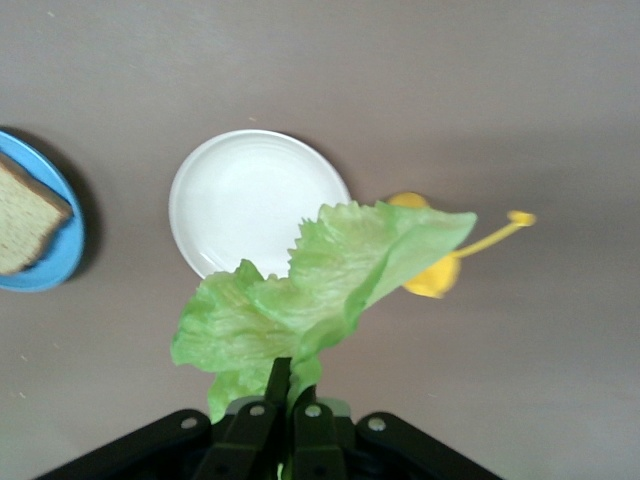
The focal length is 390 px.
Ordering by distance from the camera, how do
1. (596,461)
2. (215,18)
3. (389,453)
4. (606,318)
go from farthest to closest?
1. (596,461)
2. (606,318)
3. (215,18)
4. (389,453)

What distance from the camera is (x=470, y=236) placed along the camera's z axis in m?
0.43

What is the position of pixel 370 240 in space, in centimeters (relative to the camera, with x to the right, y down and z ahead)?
(2.0, -0.1, 16.5)

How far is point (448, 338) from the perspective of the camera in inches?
19.17

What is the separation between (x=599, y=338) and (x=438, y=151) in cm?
31.1

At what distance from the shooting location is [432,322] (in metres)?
0.48

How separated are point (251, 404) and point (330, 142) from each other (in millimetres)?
326

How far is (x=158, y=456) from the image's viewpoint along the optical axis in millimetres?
97

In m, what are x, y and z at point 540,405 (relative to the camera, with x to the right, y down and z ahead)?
(0.293, 0.220, 0.515)

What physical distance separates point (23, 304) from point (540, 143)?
0.67 m

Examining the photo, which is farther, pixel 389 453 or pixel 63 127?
pixel 63 127

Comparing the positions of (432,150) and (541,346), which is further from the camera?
(541,346)

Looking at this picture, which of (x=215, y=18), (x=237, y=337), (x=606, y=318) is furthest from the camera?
(x=606, y=318)

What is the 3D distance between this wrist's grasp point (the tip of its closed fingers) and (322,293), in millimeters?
39

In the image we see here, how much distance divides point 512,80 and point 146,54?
14.24 inches

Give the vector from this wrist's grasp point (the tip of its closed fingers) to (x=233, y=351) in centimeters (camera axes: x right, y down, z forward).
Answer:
(-2.7, -1.3, 0.2)

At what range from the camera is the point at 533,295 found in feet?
1.48

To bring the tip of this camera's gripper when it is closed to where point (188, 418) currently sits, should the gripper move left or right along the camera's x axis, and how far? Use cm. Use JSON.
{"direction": "left", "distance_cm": 2.8}

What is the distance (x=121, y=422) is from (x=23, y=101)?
0.47 metres

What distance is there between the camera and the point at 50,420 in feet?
2.02

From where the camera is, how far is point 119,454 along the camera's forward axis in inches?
3.81

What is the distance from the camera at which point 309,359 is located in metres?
0.15

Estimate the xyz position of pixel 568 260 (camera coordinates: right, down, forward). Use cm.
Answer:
(27.6, 2.1, 43.0)

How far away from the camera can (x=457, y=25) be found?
354mm

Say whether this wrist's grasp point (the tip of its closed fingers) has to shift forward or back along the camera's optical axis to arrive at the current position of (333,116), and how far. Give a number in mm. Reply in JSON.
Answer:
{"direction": "forward", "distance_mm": 232}

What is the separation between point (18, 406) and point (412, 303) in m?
0.64

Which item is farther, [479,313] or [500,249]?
[479,313]
